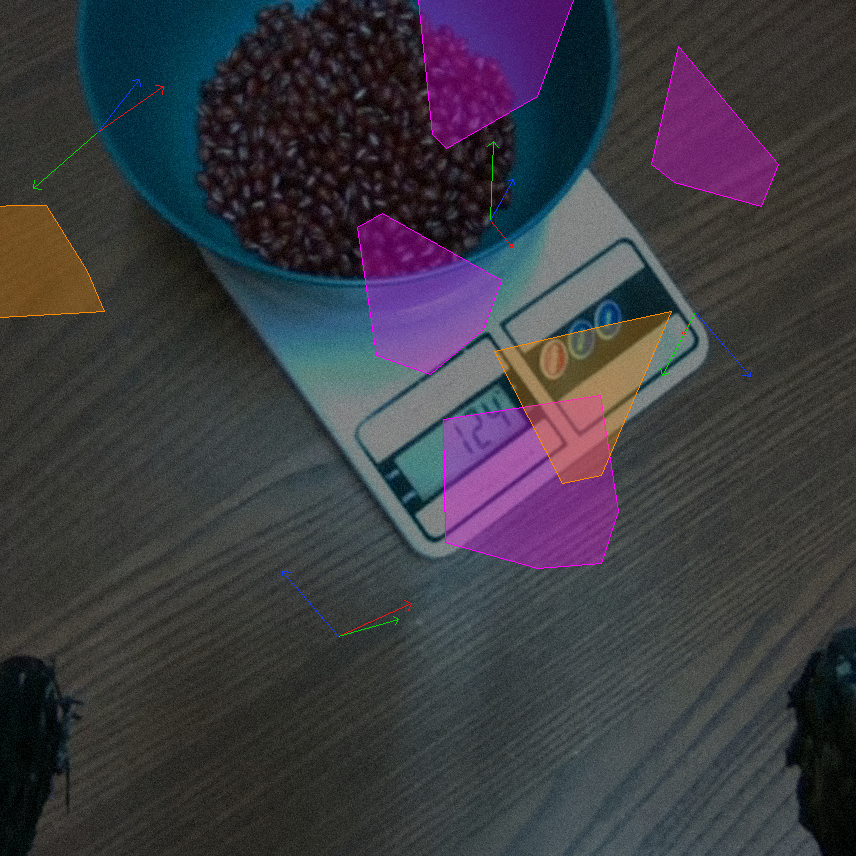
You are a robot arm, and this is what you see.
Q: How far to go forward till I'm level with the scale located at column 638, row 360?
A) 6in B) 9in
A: B) 9in
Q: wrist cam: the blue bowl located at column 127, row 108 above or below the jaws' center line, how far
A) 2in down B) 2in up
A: B) 2in up
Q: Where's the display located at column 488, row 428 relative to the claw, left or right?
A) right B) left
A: A) right
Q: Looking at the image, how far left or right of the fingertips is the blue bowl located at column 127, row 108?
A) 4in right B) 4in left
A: B) 4in left
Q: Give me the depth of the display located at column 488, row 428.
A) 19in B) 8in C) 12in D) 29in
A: C) 12in
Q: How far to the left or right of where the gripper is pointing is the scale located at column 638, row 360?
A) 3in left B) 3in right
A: B) 3in right
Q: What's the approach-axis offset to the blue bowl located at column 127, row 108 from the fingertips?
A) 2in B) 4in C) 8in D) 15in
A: C) 8in
